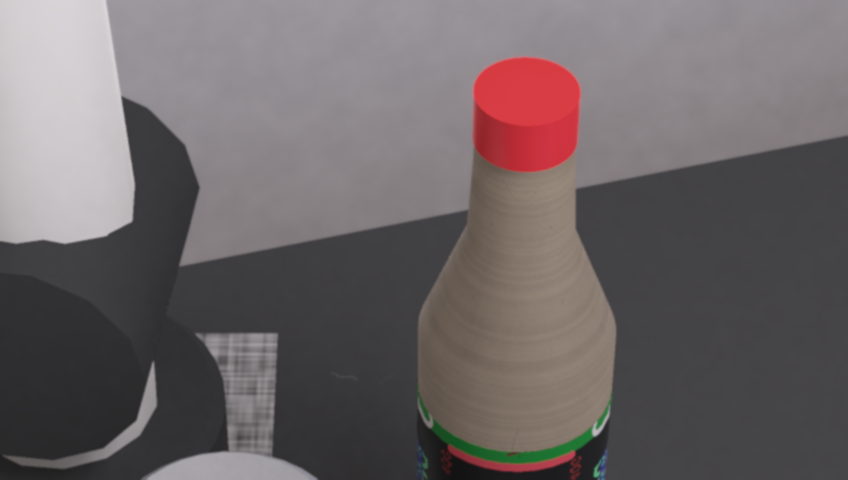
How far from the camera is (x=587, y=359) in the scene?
0.782m

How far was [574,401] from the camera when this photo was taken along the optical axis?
30.93 inches

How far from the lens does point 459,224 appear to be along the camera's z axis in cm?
103.7

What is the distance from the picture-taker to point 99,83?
0.807 metres

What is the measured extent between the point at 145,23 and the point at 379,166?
0.177 m

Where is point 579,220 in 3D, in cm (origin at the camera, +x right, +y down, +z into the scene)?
(6.1, -0.8, 103.9)

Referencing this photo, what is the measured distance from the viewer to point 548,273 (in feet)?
2.505

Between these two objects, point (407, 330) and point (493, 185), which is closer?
point (493, 185)

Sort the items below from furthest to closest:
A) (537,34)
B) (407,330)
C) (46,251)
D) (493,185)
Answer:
(537,34) → (407,330) → (46,251) → (493,185)

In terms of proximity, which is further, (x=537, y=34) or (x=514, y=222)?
(x=537, y=34)

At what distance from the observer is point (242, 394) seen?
968 millimetres

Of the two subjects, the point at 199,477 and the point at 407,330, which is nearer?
the point at 199,477

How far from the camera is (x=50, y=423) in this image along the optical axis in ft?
2.814

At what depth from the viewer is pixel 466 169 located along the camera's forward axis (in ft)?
4.839

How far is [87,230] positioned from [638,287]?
262mm

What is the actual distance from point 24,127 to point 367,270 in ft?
0.816

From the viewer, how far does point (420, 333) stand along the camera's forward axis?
0.796m

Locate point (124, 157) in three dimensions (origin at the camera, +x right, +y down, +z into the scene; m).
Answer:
(-0.095, -0.026, 0.839)

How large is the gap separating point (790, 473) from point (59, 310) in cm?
27.9

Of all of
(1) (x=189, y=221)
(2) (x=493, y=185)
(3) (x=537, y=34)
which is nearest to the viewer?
(2) (x=493, y=185)

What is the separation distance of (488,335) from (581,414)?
0.043 meters

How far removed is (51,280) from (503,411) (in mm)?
148

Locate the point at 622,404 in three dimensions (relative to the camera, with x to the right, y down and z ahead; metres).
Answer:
(0.073, 0.060, 0.966)
